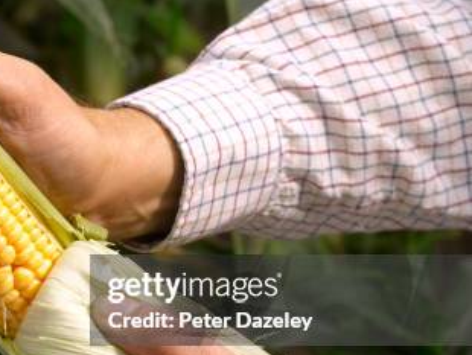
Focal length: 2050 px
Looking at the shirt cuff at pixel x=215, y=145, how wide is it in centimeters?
8.4

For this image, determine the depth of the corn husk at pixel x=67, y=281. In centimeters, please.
89.6

